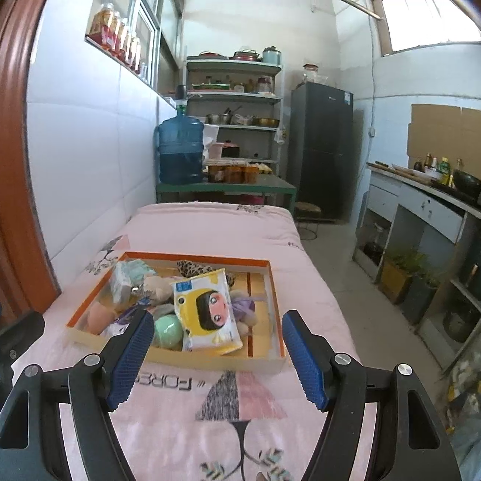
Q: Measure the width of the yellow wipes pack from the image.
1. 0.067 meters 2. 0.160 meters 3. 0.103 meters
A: 1.
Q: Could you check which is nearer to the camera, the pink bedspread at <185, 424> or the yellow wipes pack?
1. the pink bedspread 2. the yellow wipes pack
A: 1.
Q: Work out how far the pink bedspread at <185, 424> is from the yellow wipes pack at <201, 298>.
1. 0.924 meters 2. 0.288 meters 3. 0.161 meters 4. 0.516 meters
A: 3.
